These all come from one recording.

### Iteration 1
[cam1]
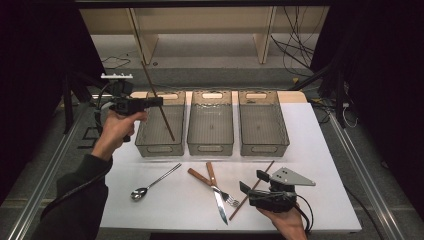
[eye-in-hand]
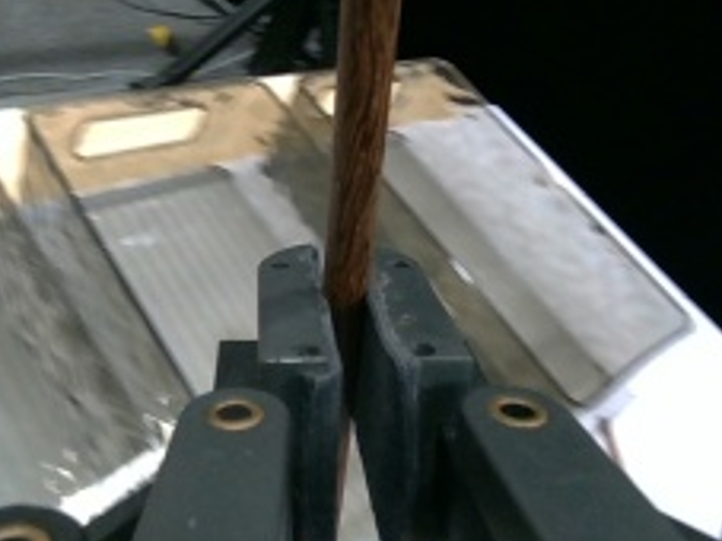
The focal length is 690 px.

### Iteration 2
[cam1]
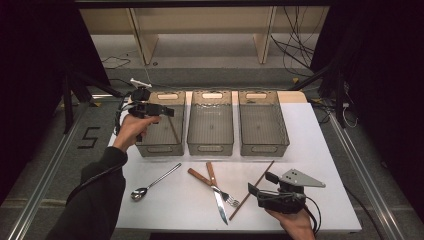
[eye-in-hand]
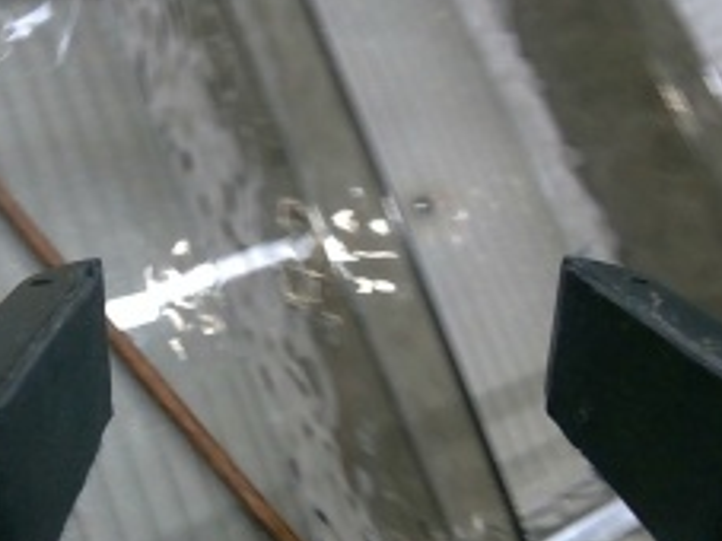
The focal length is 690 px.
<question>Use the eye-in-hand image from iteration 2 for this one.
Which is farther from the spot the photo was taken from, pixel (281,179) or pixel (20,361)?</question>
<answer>pixel (281,179)</answer>
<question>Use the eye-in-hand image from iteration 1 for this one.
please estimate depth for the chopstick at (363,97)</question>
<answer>3.1 inches</answer>
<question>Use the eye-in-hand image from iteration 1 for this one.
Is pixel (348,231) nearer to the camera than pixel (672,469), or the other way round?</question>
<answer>pixel (348,231)</answer>
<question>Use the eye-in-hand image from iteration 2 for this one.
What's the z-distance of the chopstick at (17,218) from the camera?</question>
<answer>8.4 inches</answer>
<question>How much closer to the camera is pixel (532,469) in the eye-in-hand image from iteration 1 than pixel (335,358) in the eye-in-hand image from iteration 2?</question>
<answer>5.0 inches</answer>
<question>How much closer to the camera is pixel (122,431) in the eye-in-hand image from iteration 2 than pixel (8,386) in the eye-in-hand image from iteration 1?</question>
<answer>3.8 inches</answer>
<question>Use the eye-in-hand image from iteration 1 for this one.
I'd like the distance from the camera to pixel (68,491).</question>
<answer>11.5 inches</answer>
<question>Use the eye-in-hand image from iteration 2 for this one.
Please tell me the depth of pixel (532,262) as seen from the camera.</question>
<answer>12.7 inches</answer>
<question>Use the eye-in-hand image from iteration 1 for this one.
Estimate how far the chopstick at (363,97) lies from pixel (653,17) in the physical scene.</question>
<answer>47.2 inches</answer>
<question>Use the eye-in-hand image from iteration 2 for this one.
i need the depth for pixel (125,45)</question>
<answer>10.0 inches</answer>
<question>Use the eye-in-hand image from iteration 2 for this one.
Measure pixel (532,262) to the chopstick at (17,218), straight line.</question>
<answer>8.6 inches</answer>
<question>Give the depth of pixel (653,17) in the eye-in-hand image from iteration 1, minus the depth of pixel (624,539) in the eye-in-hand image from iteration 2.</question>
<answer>36.0 inches</answer>
